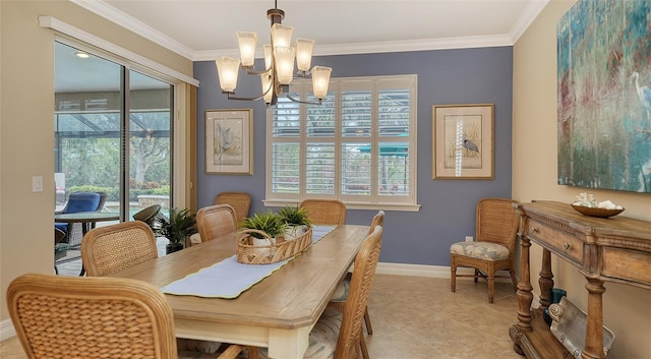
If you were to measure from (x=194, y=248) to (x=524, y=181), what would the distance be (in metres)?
3.06

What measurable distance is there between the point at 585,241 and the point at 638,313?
0.70 metres

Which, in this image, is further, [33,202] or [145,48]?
[145,48]

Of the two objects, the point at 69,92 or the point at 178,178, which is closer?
the point at 69,92

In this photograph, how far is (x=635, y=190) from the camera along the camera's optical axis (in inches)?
66.6

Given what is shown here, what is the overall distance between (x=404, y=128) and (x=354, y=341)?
293 centimetres

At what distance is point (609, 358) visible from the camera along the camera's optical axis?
1981 mm

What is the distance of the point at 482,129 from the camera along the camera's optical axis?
3.94 m

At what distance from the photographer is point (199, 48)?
4414 millimetres

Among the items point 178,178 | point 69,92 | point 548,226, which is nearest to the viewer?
point 548,226

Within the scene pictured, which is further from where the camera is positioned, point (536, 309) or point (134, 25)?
point (134, 25)

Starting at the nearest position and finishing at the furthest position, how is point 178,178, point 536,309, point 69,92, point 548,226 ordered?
point 548,226 < point 536,309 < point 69,92 < point 178,178

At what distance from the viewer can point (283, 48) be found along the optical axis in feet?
7.12

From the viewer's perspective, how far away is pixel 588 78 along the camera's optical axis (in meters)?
2.11

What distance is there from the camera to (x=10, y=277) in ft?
8.34

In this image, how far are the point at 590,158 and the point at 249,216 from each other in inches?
142

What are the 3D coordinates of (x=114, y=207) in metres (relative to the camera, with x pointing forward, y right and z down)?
(3.61, -2.12, 0.29)

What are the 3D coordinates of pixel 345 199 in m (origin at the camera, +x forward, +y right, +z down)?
(4.27, 0.24, 0.24)

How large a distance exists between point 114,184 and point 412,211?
10.4ft

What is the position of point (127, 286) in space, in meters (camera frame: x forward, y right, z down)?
(0.83, -0.46, 0.25)

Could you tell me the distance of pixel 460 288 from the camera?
3662mm

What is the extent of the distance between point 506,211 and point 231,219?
276 cm

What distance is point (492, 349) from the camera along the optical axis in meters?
2.42
